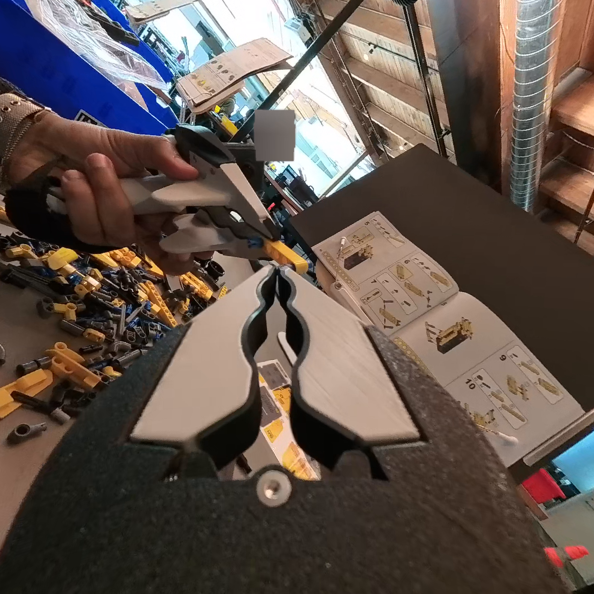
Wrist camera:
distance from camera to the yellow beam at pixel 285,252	0.17 metres.
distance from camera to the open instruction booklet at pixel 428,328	0.40 metres.
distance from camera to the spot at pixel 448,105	3.10 metres.
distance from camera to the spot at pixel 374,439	0.07 metres.
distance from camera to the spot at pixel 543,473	1.33 metres.
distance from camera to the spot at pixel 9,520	0.13 metres.
